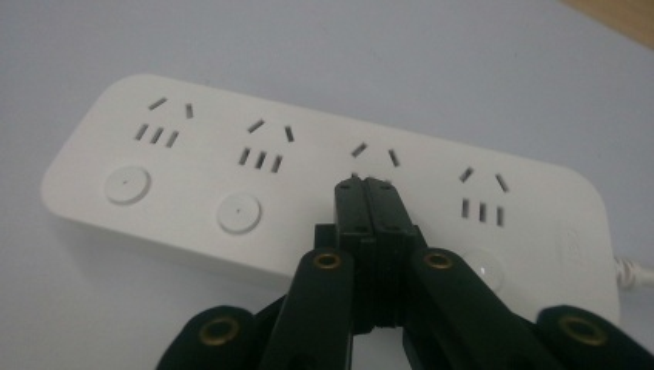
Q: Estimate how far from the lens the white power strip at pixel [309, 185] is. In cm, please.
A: 12.3
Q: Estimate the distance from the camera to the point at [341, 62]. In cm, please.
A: 19.4
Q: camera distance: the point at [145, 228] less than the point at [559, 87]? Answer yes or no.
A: yes
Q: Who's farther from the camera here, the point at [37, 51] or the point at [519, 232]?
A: point at [37, 51]
